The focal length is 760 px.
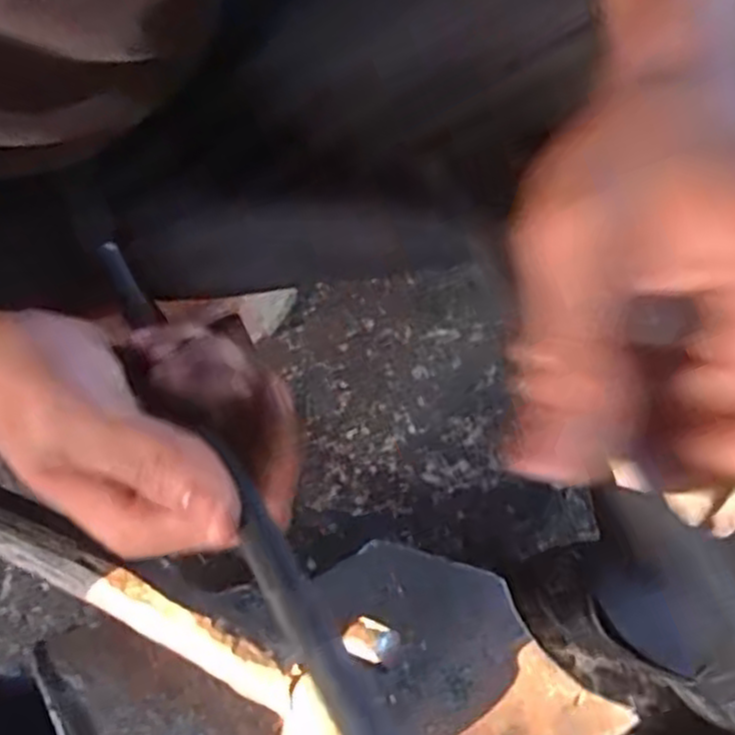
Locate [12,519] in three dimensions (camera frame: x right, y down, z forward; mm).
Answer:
(-191, 82, 396)

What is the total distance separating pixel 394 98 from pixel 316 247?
0.284ft

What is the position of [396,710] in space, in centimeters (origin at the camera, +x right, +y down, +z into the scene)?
(1.6, 19.6, 41.1)

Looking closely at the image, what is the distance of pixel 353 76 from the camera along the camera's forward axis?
17.23 inches

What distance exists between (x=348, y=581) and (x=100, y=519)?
0.777 ft

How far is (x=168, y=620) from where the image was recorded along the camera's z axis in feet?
1.269

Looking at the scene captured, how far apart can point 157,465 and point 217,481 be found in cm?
1.7

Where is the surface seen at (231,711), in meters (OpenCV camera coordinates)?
(-0.076, 0.193, 0.400)

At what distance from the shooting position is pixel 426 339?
747 millimetres

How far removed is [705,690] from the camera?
58.4cm

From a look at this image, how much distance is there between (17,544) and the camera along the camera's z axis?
0.390 meters

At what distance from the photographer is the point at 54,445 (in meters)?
0.211

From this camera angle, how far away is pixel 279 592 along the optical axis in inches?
16.56

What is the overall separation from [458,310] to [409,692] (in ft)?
1.377

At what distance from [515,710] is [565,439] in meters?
0.289

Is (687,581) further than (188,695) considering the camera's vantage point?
Yes

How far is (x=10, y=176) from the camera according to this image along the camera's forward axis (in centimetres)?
41.9

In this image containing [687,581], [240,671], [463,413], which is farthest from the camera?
[463,413]

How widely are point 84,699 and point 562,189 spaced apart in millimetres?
356

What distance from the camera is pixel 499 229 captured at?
39.6 centimetres

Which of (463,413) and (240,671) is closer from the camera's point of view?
(240,671)

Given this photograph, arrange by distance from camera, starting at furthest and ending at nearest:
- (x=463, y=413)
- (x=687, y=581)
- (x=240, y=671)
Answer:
(x=463, y=413), (x=687, y=581), (x=240, y=671)
